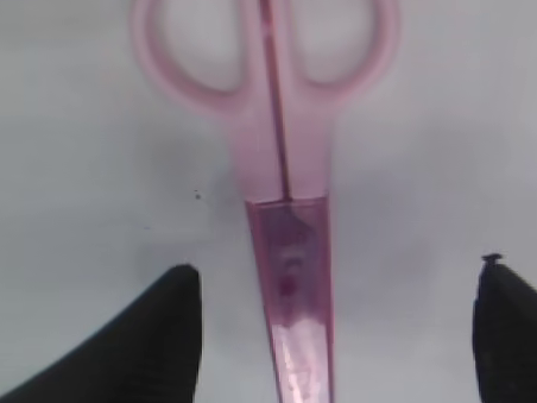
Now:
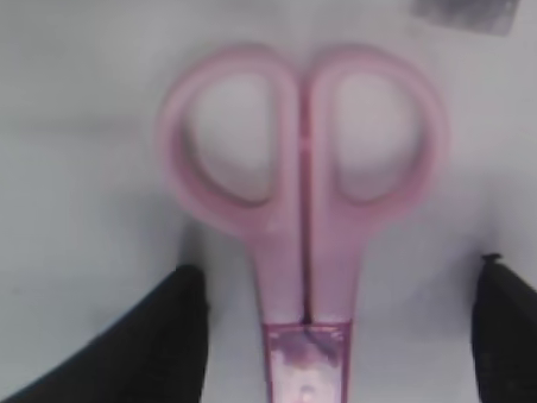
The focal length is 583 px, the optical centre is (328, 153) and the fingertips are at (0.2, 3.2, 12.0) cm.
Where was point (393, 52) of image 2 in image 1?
out of view
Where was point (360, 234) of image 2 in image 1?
[327, 116]
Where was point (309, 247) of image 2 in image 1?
[282, 130]
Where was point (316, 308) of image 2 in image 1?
[294, 185]
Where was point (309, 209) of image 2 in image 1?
[278, 94]
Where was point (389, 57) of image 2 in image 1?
out of view
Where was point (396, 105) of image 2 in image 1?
out of view
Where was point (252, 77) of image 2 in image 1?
out of view
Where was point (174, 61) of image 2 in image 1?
out of view
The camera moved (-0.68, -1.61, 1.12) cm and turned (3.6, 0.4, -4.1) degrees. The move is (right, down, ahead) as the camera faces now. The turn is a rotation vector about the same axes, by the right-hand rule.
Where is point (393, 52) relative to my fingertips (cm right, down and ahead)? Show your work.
In image 1: out of view, so can't triangulate
Depth by eye ~ 10.1 cm
Right of the camera = (x - centre x) * depth / focal length = (393 - 328) * 10.1 / 583 = 1.1 cm
Down from the camera = (y - centre y) * depth / focal length = (52 - 153) * 10.1 / 583 = -1.7 cm
Offset = (right, down, depth) - fingertips = (1.1, -1.7, 10.1) - (0.2, 3.2, 12.0) = (0.9, -4.9, -1.9) cm
Between the fingers? no
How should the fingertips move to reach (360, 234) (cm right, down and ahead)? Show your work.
In image 1: (327, 116)
Lens distortion: small
With the camera's turn undone = (327, 116) rotated by (-3.6, -0.4, 4.1) degrees = (324, 153)
Parallax in y = 153 - 234 = -81 px
Pixels from centre = 153 - 153 = 0 px
Depth = (focal length * move down - pixels from centre * move ahead) / parallax = (583 * (-1.61) - 0 * 1.12) / (-81) = (-938.63 - 0) / (-81) = -938.63 / (-81) = 11.6 cm
Right of the camera = (x - centre x) * depth / focal length = (360 - 328) * 11.6 / 583 = 0.6 cm
Down from the camera = (y - centre y) * depth / focal length = (234 - 153) * 11.6 / 583 = 1.6 cm
Offset = (right, down, depth) - fingertips = (0.6, 1.6, 11.6) - (0.2, 3.2, 12.0) = (0.4, -1.6, -0.4) cm
Between the fingers? maybe
